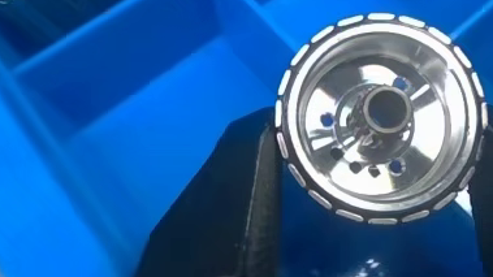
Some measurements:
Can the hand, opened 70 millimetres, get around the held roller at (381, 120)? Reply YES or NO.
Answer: YES
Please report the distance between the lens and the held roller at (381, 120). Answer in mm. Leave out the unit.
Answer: 95
